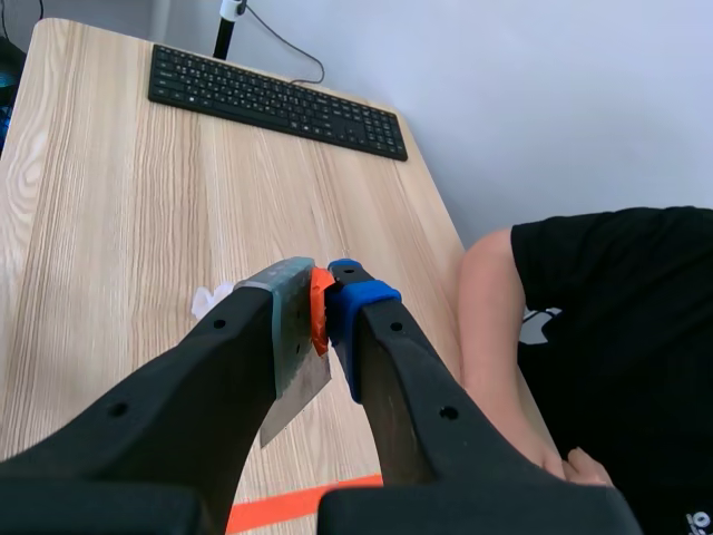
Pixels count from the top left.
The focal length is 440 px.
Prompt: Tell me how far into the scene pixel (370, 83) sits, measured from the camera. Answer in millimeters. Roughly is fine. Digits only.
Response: 847

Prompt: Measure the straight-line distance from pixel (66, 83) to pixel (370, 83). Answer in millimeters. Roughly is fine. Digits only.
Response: 512

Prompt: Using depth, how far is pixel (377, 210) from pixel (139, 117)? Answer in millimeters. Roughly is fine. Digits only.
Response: 340

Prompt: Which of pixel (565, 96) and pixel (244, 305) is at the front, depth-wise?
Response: pixel (244, 305)

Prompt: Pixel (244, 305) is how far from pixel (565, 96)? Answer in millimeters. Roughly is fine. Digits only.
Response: 765

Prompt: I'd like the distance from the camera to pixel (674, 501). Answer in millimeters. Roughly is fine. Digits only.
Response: 460

